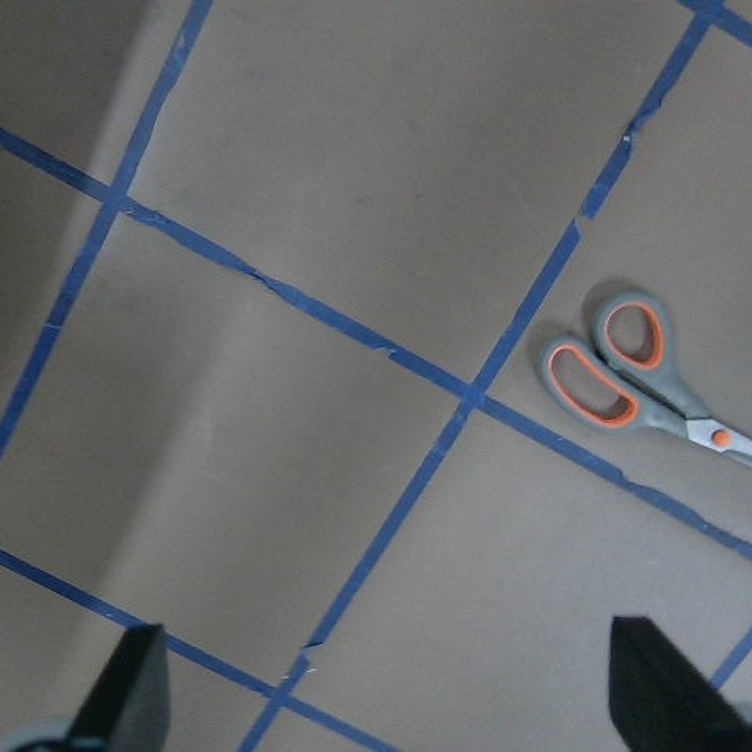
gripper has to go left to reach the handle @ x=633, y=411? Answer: no
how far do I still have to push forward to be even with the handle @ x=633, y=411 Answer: ~9.3 inches
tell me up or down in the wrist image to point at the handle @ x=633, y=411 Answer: up
